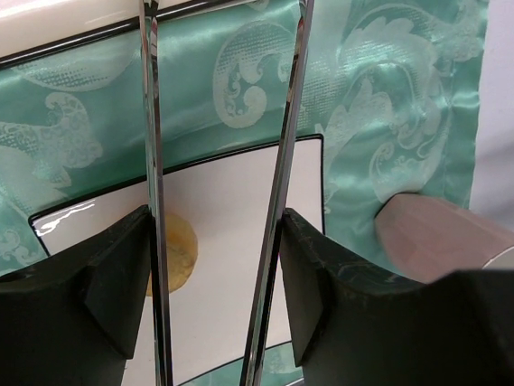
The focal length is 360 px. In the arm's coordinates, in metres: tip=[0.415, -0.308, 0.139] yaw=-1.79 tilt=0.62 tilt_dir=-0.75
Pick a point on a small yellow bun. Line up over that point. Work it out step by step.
Small yellow bun: pixel (182, 240)
Where the gripper would land: (166, 144)
Gap right in the image ≈ 0.002 m
Gap up in the image ≈ -0.060 m
Image right, in the arm's axes = (cos(yaw), sin(yaw)) = (cos(-1.79), sin(-1.79)) = (-0.217, -0.976)
Image up, in the arm's axes = (-sin(yaw), cos(yaw)) = (0.976, -0.217)
Move = gap right * image right + gap up * image up = 0.002 * (-0.217, -0.976) + (-0.060) * (0.976, -0.217) = (-0.059, 0.011) m
Goal = tip + move = (0.415, -0.308) + (-0.059, 0.011) = (0.356, -0.297) m
Distance to move = sqrt((-0.059)^2 + 0.011^2) = 0.060 m
Lined up already (within 0.02 m)? 0.060 >= 0.02, so no
